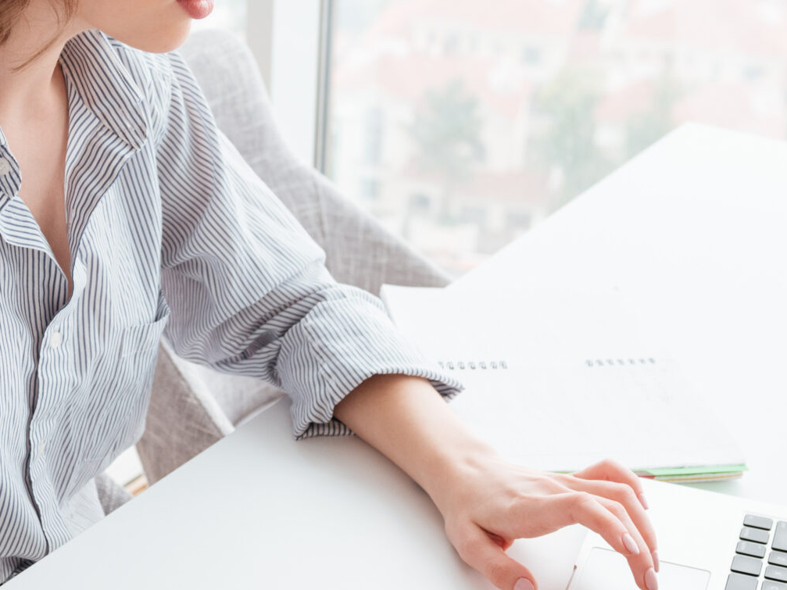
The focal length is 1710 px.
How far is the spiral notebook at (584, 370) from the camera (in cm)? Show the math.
Opposite edges: (383, 288), (743, 471)
Actual size ≈ 33.5 cm
Size in pixels = √((743 - 383)² + (471 - 288)²) = 404 px
Distance = focal length · actual size / size in pixels = 1710 · 33.5 / 404 = 141.8 cm
